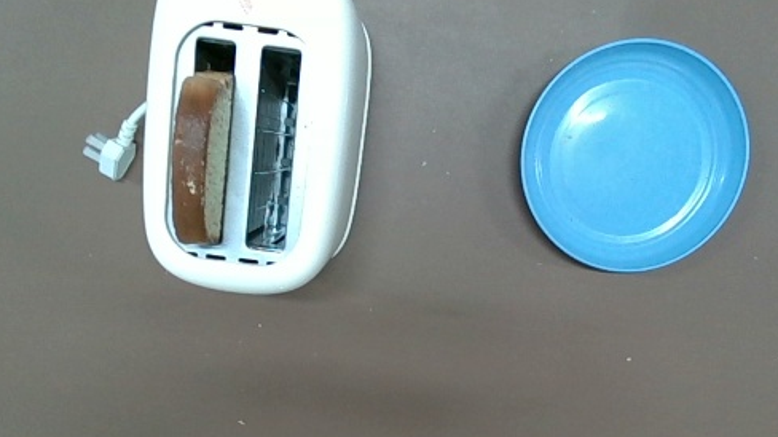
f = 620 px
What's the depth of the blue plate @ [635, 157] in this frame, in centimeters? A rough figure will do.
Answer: Close to 55cm.
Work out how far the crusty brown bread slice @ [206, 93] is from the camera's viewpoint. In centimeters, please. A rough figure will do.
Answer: Approximately 35cm.
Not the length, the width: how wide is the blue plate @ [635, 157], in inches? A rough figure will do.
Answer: Approximately 8in.
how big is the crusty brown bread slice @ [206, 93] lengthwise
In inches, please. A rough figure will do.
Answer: Probably 4in.
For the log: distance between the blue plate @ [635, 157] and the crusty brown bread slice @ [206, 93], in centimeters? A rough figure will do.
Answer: Around 38cm, point to point.
